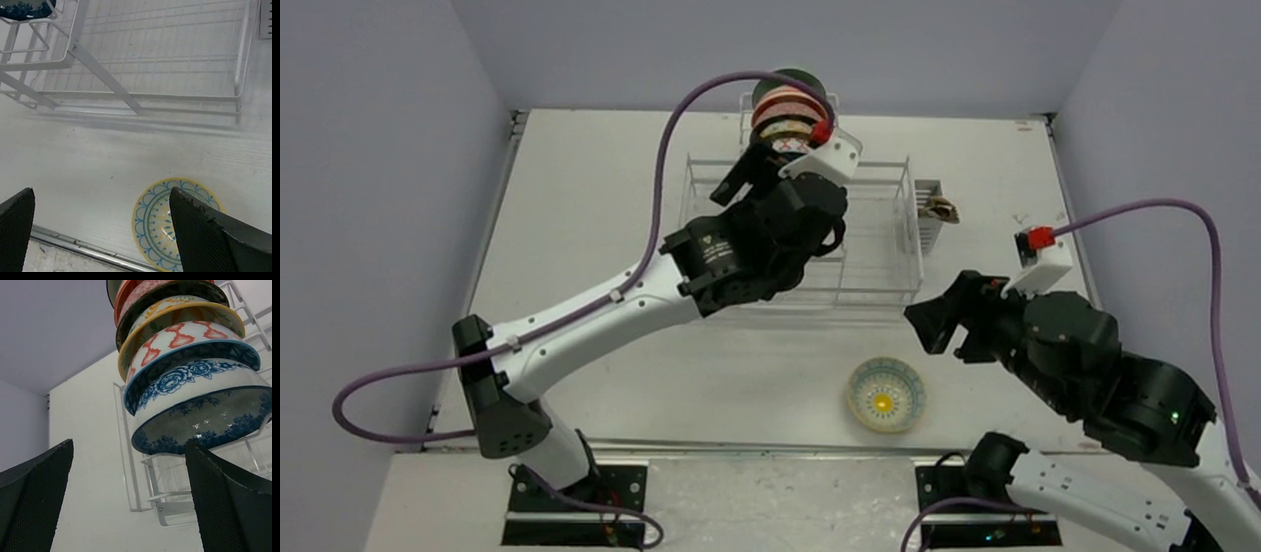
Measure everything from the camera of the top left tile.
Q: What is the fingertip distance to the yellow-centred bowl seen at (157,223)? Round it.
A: approximately 11 inches
